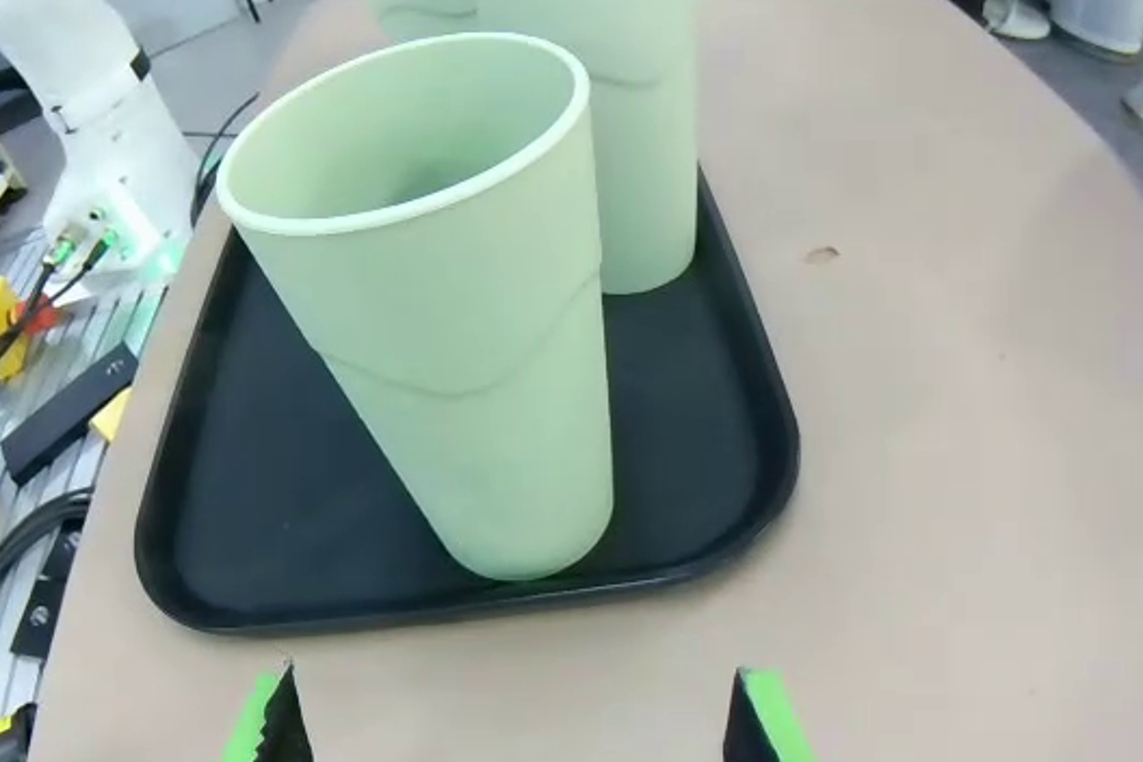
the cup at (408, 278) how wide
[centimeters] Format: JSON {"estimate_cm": 7.2}
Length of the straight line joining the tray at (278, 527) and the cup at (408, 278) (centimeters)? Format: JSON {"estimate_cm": 18.1}
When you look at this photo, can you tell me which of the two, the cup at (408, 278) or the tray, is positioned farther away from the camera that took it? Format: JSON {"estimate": "tray"}
